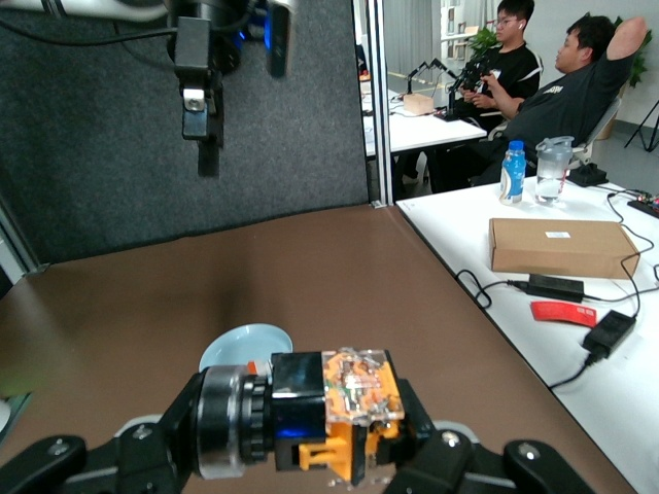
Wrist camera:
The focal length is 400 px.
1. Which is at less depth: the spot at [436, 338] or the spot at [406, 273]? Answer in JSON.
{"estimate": "spot at [436, 338]"}
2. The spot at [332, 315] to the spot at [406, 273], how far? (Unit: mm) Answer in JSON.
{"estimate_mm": 233}
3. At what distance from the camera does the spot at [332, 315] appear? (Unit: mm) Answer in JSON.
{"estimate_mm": 889}
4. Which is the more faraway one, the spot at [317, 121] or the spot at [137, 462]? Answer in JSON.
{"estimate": "spot at [317, 121]"}
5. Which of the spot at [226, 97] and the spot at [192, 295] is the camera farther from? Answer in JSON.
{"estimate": "spot at [226, 97]"}
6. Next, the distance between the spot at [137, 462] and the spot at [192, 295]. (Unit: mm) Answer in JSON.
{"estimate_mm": 975}
